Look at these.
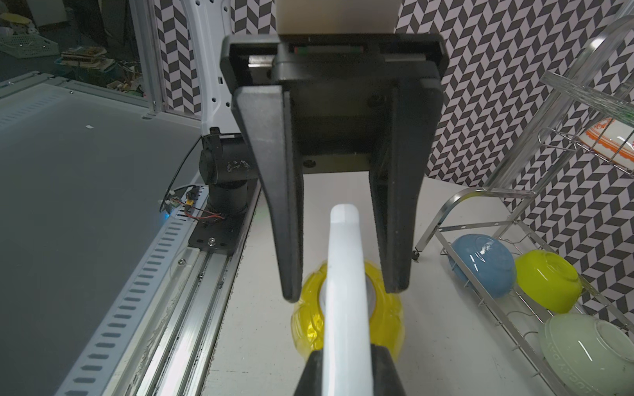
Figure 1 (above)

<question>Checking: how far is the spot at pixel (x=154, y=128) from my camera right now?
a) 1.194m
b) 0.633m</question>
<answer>b</answer>
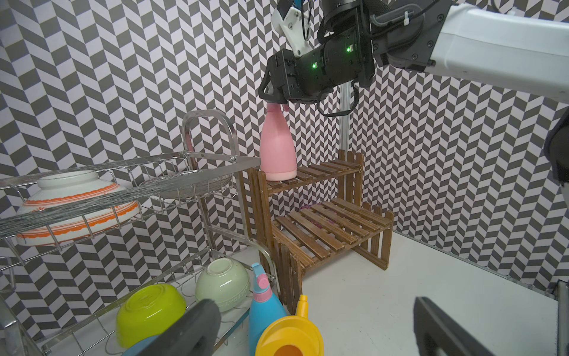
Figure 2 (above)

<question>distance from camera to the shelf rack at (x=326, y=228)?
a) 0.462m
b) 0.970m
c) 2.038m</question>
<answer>a</answer>
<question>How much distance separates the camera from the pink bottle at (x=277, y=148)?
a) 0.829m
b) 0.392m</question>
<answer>b</answer>
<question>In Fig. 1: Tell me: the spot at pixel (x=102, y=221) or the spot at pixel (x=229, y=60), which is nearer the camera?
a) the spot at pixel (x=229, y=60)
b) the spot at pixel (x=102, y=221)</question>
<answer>a</answer>
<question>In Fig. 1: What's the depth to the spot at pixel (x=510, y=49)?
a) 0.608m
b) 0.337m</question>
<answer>a</answer>
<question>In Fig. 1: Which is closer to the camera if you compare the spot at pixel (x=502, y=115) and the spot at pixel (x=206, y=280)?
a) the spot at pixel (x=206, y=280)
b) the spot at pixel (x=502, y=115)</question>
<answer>a</answer>
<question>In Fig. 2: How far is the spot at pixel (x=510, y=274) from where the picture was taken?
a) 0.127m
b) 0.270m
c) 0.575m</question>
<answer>c</answer>
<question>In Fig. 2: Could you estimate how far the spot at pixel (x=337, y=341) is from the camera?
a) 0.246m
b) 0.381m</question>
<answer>b</answer>
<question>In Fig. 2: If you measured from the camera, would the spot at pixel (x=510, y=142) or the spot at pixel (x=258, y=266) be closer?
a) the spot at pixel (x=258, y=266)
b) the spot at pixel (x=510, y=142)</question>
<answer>a</answer>
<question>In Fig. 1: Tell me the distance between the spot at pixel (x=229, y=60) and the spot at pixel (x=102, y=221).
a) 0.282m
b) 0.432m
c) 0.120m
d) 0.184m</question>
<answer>b</answer>
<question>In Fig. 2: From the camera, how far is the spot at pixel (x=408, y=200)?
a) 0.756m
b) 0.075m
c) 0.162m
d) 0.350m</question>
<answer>a</answer>
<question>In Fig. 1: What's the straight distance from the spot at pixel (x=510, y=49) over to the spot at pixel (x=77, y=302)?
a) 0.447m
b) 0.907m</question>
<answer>b</answer>
